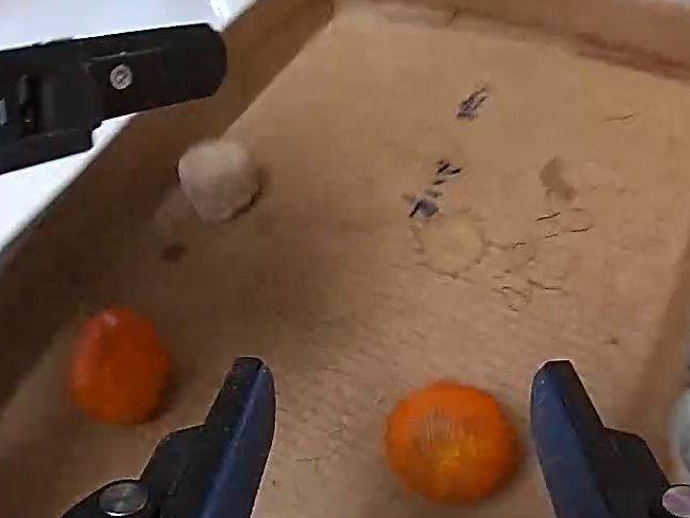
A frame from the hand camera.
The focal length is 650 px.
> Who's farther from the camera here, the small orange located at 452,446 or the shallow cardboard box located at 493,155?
shallow cardboard box
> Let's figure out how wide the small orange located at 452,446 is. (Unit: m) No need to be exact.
0.03
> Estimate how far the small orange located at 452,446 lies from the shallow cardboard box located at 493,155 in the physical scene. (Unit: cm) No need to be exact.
12
